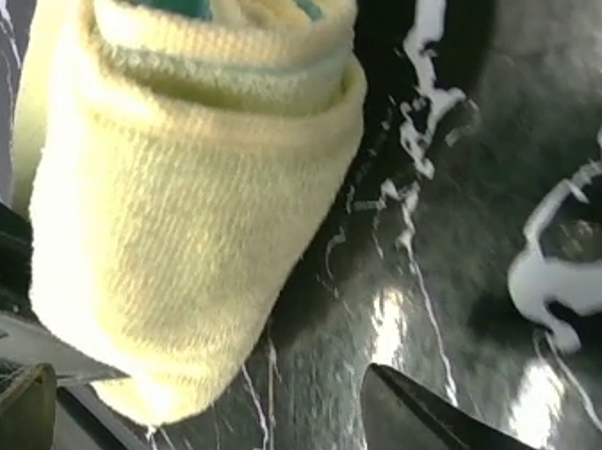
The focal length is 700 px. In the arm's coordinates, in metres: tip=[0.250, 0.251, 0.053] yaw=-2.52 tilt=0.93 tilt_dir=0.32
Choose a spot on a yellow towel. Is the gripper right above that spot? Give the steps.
Yellow towel: at (193, 192)
Where the gripper would land: (350, 300)
Offset right in the image: about 0.001 m
Offset up in the image: about 0.046 m
Image right, in the arm's axes = (cos(yaw), sin(yaw)) = (cos(-2.52), sin(-2.52)) = (-0.813, -0.582)
Image up, in the arm's axes = (-sin(yaw), cos(yaw)) = (0.582, -0.813)
Move = offset right * image right + offset up * image up = 0.001 * (-0.813, -0.582) + 0.046 * (0.582, -0.813) = (0.026, -0.038) m
New position = tip + move = (0.250, 0.251) + (0.026, -0.038) = (0.276, 0.213) m
Length of the move = sqrt(0.026^2 + (-0.038)^2) = 0.046 m
Lined up (within 0.02 m)? 0.046 >= 0.02, so no
